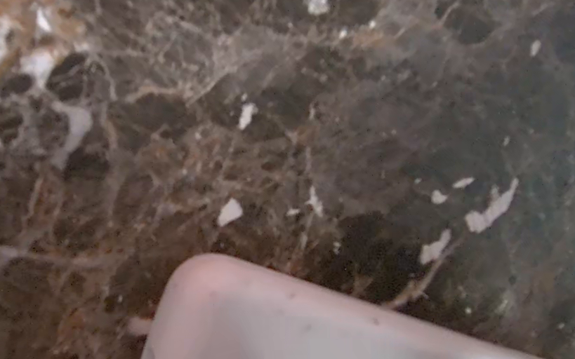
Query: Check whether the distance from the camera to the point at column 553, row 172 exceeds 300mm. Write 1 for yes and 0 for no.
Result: 0
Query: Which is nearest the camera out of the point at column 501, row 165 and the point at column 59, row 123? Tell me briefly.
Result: Looks like the point at column 59, row 123.
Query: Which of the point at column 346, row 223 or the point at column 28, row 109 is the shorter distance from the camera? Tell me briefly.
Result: Closer: the point at column 28, row 109
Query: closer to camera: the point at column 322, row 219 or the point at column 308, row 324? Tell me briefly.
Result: Closer: the point at column 308, row 324
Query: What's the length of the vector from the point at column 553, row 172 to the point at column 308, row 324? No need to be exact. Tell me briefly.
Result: It's about 101mm.
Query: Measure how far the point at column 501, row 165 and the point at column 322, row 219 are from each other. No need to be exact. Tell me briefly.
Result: They're about 59mm apart.
